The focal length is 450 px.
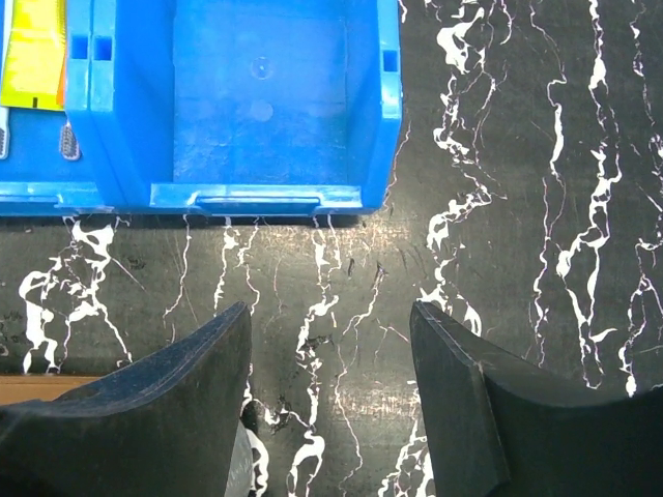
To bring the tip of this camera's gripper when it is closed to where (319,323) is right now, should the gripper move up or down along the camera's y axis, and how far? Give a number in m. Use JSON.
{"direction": "down", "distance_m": 0.035}

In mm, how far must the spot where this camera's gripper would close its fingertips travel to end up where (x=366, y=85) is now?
164

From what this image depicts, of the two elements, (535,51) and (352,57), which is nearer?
(352,57)

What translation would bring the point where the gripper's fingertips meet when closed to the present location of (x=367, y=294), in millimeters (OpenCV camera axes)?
(32, 15, 183)

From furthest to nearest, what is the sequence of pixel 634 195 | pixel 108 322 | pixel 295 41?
pixel 634 195, pixel 295 41, pixel 108 322

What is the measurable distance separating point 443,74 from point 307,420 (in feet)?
0.93

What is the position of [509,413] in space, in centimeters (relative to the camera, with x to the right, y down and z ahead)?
(2.8, 2.6, 6.9)

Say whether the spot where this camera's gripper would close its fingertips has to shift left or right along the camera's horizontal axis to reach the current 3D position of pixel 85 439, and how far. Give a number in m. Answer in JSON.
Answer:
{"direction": "left", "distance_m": 0.021}

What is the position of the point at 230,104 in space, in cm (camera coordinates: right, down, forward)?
(-7.4, -10.6, 33.0)

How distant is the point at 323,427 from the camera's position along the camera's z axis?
0.32m

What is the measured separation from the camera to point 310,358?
1.063 feet

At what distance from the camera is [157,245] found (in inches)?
12.55

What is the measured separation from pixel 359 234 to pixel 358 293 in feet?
0.14

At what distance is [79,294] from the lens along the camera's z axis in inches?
12.21

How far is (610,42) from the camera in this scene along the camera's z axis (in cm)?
37.4

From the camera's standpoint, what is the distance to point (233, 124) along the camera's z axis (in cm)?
32.9

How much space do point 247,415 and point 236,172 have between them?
174mm

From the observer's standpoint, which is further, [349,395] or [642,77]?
[642,77]

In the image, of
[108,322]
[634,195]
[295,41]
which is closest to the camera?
[108,322]

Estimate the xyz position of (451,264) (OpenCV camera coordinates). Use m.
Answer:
(0.091, 0.012, 0.342)

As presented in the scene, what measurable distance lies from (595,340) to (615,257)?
0.228 feet

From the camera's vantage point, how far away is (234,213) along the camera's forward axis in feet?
0.97

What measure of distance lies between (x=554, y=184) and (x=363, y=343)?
0.20 m

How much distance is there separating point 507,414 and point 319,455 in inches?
11.04

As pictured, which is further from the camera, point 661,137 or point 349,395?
point 661,137

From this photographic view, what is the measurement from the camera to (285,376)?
1.054 ft

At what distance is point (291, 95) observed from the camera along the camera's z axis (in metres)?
0.34
